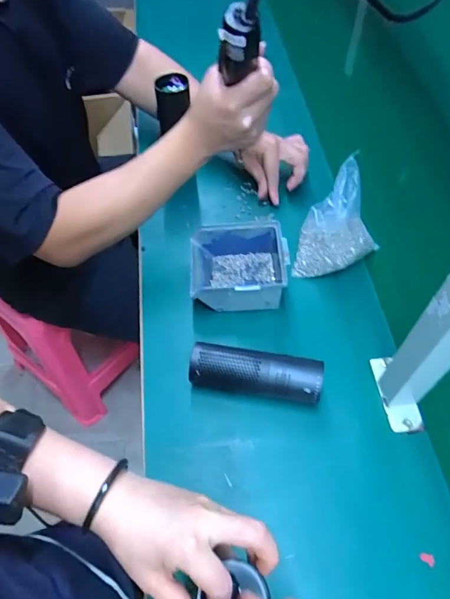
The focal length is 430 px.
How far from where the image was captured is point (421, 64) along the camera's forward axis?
1753 millimetres

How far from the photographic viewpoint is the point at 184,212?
29.73 inches

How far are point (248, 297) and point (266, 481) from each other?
0.25m

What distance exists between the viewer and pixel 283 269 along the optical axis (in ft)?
1.97

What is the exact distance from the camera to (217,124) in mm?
528

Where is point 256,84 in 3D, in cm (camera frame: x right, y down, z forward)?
(3.4, -23.7, 50.1)

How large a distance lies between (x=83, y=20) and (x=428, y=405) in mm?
763

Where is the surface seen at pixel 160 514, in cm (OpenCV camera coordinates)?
(-4.6, 15.3, 29.0)

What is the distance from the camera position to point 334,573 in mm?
442

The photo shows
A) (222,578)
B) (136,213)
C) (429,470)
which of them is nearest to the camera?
(222,578)

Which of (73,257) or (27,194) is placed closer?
(27,194)

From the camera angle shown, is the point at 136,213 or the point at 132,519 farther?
the point at 136,213

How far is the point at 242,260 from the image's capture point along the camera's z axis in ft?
2.22

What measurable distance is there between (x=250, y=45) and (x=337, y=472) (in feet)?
1.57

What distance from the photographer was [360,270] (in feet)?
2.13

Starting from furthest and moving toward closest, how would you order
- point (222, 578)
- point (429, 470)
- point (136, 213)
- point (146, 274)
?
point (146, 274), point (136, 213), point (429, 470), point (222, 578)

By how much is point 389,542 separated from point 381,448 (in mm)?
102

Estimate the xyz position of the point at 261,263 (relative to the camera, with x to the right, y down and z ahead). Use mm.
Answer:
(55, -54, 677)

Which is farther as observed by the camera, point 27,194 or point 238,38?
point 27,194

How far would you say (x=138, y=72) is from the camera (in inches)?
31.85

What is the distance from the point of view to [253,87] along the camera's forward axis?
1.641 feet

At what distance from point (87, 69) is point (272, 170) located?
36.7 cm

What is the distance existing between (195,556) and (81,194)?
451 mm
